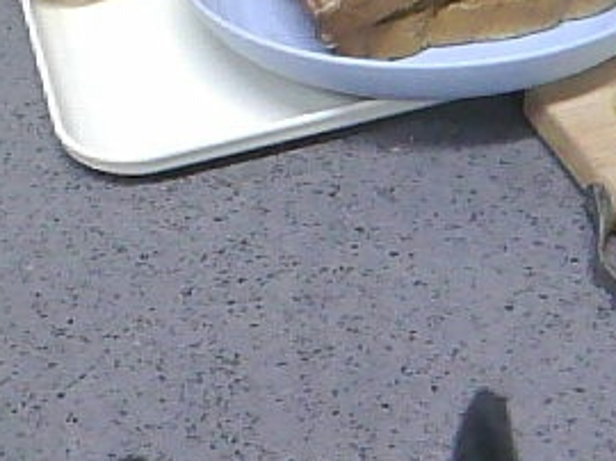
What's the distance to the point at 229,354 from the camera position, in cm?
It's roughly 36.7 centimeters from the lens.
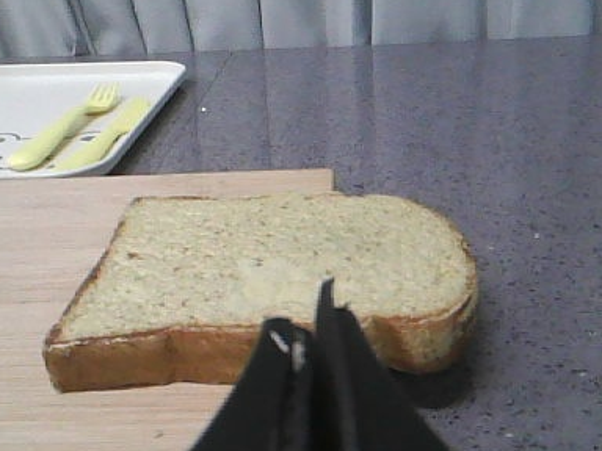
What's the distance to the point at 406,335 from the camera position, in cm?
It's roughly 24.8 centimeters from the lens.
